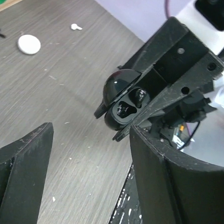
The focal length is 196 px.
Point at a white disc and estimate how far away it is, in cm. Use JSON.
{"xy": [29, 43], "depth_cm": 44.9}
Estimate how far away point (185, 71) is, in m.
0.202
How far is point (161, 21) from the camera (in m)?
0.669
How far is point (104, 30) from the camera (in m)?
0.624
